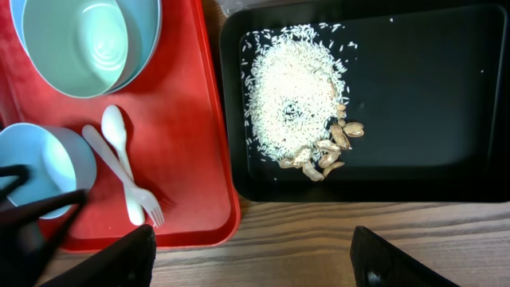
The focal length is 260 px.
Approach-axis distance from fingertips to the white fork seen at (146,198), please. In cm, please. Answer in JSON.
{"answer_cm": 19.4}
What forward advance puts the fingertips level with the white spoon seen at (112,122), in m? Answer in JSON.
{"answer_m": 0.224}
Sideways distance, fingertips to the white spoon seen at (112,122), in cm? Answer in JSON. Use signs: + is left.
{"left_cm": 17.3}
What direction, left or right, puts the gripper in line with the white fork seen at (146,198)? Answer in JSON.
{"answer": "left"}
